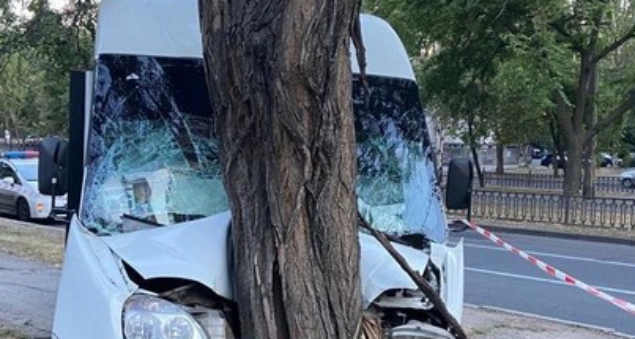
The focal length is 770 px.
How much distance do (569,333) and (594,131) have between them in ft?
61.2

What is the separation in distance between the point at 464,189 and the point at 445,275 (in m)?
1.24

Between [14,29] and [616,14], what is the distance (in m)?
18.6

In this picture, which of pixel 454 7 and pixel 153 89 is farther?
pixel 454 7

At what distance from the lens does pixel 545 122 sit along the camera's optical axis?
38609 mm

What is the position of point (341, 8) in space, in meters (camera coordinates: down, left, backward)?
(-0.67, -0.10, -3.24)

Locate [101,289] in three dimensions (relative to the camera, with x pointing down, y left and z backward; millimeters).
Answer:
(510, 918, -3385)

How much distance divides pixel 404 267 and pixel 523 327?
4790mm

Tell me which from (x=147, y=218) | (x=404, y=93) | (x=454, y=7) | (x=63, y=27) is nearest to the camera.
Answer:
(x=147, y=218)

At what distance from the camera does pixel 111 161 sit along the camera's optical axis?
4.47 metres

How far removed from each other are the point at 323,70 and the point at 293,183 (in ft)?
1.64

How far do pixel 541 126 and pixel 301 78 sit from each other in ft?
131

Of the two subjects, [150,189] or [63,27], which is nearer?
[150,189]

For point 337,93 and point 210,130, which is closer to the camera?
point 337,93

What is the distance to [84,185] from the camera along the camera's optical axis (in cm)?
441

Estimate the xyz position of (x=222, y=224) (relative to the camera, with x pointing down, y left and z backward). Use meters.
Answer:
(0.27, 0.45, -3.77)

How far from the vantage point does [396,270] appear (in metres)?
3.74

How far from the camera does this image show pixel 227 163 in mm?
3552

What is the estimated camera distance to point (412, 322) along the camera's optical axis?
12.3 feet

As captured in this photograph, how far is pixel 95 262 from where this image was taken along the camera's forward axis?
11.6 feet

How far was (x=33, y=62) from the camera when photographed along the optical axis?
12922 millimetres

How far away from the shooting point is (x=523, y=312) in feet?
29.8

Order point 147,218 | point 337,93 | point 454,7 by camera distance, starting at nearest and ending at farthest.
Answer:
1. point 337,93
2. point 147,218
3. point 454,7
